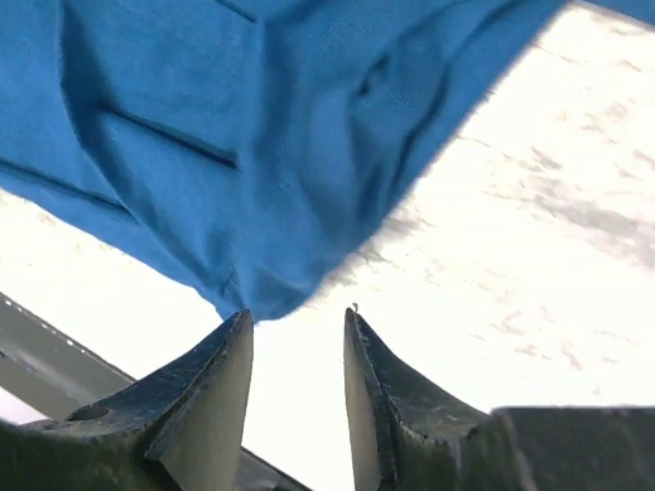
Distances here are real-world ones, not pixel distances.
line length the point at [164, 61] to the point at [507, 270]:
19.0 cm
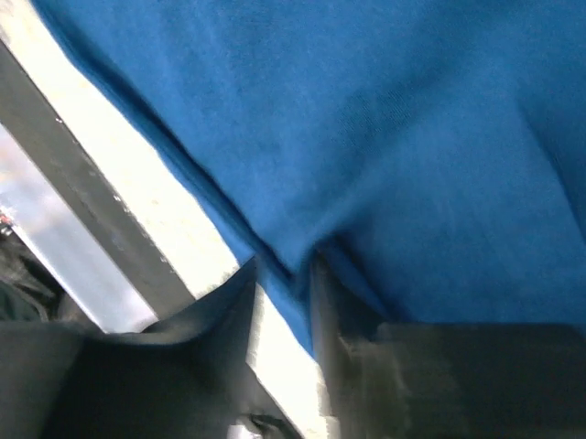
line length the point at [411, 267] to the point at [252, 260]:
6.3 cm
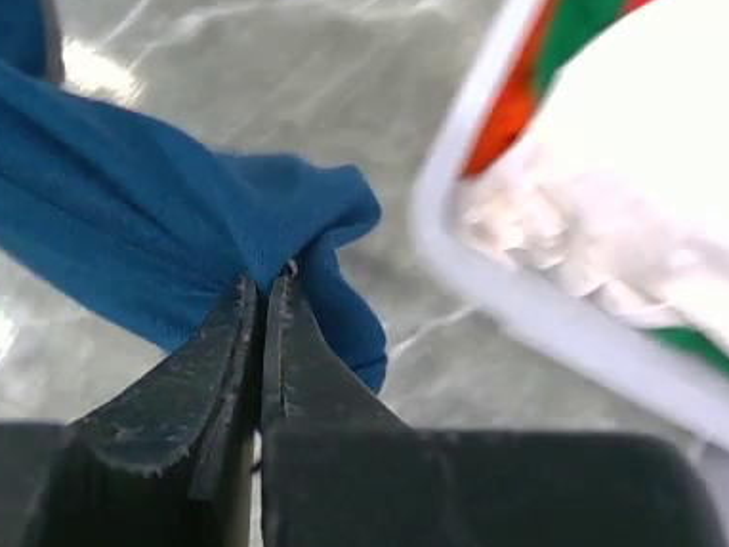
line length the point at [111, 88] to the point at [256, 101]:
8.1 cm
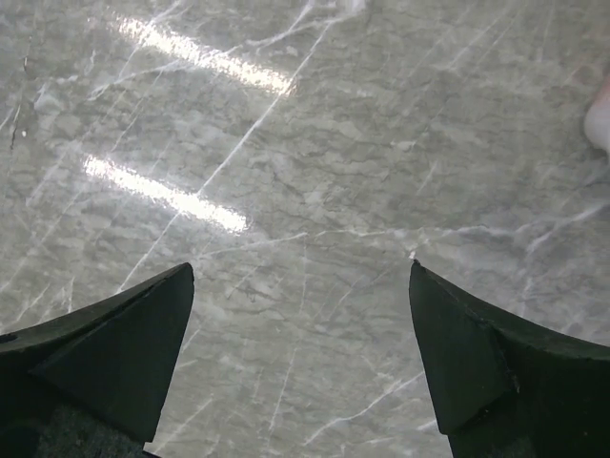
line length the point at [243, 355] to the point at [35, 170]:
23.5 cm
